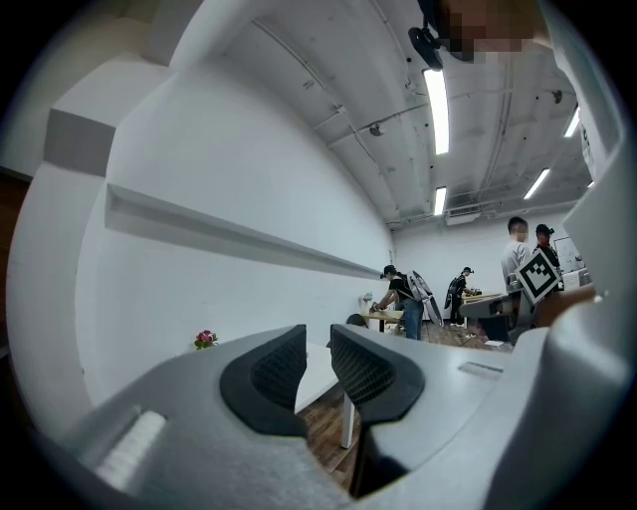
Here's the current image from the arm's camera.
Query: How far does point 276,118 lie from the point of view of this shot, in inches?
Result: 44.3
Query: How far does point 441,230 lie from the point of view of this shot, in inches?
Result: 162.7
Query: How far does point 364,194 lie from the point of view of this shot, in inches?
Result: 116.4
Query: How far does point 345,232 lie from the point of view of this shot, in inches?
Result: 73.7
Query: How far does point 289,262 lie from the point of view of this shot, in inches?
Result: 49.2
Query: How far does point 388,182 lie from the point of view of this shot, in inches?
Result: 117.0
